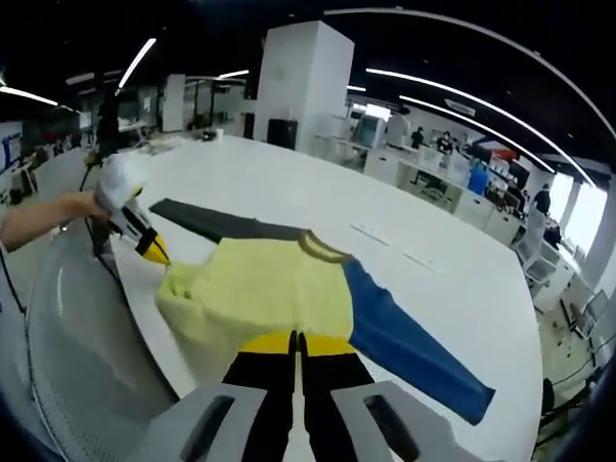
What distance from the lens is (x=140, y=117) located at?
13.969 ft

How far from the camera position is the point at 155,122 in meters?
4.689

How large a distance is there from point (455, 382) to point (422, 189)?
471.2 centimetres

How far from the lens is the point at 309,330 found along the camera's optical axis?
0.307m

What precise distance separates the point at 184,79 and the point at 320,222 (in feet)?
23.348

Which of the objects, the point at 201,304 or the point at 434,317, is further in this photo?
the point at 434,317

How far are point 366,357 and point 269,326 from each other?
158mm

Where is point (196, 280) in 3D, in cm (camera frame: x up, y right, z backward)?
(-8.8, -20.0, -34.8)

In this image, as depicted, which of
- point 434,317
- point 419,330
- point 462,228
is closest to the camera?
point 419,330

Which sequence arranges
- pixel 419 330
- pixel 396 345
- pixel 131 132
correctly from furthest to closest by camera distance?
pixel 131 132, pixel 419 330, pixel 396 345

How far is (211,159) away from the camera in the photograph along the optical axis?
1.021 meters

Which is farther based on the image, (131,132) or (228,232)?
(131,132)

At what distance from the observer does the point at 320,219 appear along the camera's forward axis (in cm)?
62.9

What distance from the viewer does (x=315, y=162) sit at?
4.003 ft

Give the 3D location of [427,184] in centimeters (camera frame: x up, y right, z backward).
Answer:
(104.4, 268.2, -427.0)

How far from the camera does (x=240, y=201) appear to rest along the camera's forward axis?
649mm

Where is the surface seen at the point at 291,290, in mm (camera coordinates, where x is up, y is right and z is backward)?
(-106, -30, -375)

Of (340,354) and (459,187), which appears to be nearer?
(340,354)

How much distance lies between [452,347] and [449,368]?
5.4cm

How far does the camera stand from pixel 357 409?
0.045m

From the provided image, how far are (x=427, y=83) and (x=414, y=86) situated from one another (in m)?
1.199

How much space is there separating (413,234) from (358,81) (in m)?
6.349

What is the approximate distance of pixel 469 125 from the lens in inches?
169.57
